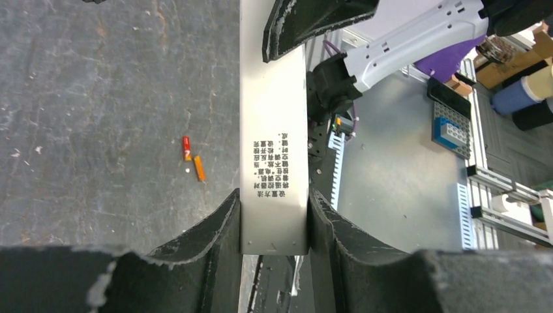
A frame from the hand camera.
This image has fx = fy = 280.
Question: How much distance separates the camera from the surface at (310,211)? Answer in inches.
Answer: About 4.6 inches.

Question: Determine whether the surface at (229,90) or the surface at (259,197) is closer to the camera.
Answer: The surface at (259,197).

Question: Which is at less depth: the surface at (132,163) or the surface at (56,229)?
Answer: The surface at (56,229).

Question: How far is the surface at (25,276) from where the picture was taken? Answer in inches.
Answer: About 1.3 inches.

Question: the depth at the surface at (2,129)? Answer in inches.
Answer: About 15.2 inches.

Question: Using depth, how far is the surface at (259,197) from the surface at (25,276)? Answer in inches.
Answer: About 3.5 inches.

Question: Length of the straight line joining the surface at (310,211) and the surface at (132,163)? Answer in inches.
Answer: About 15.7 inches.

